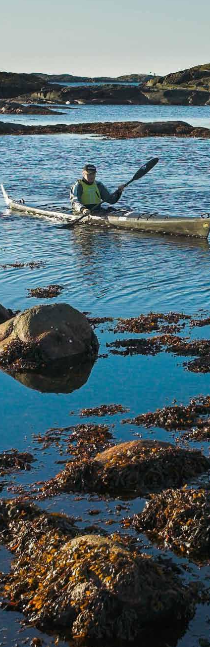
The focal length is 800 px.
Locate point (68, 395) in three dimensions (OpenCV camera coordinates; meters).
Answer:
(-0.49, 0.98, 10.84)

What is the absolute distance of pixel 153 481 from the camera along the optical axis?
8081 mm

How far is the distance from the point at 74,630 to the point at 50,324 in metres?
6.58

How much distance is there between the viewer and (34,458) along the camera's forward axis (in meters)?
8.69

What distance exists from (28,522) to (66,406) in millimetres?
3331

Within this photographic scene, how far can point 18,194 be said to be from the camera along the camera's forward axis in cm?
2987

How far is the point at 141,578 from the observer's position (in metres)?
5.94

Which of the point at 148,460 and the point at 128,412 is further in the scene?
the point at 128,412

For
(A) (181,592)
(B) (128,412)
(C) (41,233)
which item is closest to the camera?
(A) (181,592)

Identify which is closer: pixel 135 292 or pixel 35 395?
pixel 35 395

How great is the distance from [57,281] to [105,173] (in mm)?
19096

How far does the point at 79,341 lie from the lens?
474 inches

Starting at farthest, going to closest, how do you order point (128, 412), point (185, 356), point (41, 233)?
point (41, 233) → point (185, 356) → point (128, 412)

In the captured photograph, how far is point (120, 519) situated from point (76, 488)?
72 cm

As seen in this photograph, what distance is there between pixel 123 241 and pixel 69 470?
13926 millimetres

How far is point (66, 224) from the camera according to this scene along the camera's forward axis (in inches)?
924

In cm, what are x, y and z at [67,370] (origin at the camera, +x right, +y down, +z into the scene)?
(-55, 69, 1176)

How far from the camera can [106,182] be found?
31.8 m

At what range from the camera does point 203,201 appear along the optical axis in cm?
2769

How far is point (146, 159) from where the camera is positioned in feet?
138

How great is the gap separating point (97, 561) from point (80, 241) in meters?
16.1

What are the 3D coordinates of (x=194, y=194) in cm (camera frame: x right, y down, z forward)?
(331, -476, 2918)
